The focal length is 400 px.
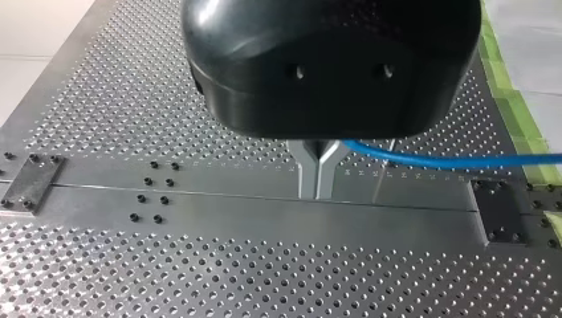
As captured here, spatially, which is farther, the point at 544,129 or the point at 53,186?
the point at 544,129

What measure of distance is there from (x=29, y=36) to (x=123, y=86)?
0.266 metres

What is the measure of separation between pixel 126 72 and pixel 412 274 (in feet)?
1.892

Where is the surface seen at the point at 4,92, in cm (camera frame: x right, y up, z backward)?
(-47.2, 13.4, -67.7)

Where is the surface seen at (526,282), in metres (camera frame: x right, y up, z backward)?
(0.281, -0.130, -0.471)

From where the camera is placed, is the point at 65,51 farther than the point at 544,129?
Yes

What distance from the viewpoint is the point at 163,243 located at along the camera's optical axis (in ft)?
1.630

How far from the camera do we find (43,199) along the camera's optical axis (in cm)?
53.5

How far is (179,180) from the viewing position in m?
0.560

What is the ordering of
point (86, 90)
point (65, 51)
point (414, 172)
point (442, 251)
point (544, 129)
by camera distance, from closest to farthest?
point (442, 251) < point (414, 172) < point (544, 129) < point (86, 90) < point (65, 51)

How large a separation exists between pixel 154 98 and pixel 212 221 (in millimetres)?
272

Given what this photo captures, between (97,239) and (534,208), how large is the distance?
1.860 feet

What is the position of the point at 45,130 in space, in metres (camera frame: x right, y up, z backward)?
(-0.367, 0.063, -0.619)

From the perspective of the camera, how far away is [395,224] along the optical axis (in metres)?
0.520

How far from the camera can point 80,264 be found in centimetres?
47.8

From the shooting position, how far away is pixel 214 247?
0.494 metres

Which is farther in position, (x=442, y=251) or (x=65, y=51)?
(x=65, y=51)

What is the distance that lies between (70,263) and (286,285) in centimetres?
25.7

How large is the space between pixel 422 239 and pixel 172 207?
1.060 ft

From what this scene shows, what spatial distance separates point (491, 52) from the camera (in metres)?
0.772

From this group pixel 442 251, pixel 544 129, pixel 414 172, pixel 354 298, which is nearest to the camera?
pixel 354 298

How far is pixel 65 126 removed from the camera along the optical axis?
2.053 ft

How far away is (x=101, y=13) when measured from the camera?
83.9cm
